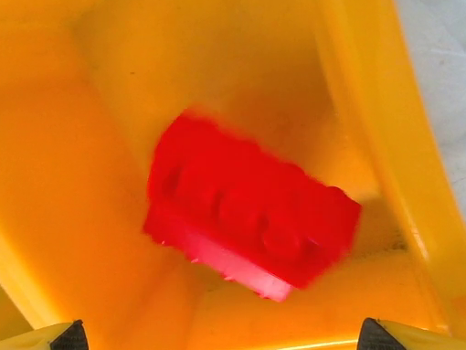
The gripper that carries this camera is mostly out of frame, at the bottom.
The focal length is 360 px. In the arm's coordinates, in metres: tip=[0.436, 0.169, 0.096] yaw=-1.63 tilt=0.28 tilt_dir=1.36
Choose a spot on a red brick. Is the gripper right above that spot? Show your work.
Red brick: at (248, 213)
Spot straight below the gripper: (244, 279)
Gap right in the image: about 0.000 m
Gap up in the image: about 0.023 m
Image right, in the arm's axes = (cos(yaw), sin(yaw)) = (cos(-1.63), sin(-1.63)) = (-0.059, -0.998)
Image up, in the arm's axes = (-sin(yaw), cos(yaw)) = (0.998, -0.059)
Move = gap right * image right + gap up * image up = 0.000 * (-0.059, -0.998) + 0.023 * (0.998, -0.059) = (0.023, -0.001) m
Goal = tip + move = (0.436, 0.169) + (0.023, -0.001) = (0.459, 0.168) m
Distance to move = sqrt(0.023^2 + (-0.001)^2) = 0.023 m
Lined up (within 0.02 m)? 0.023 >= 0.02, so no
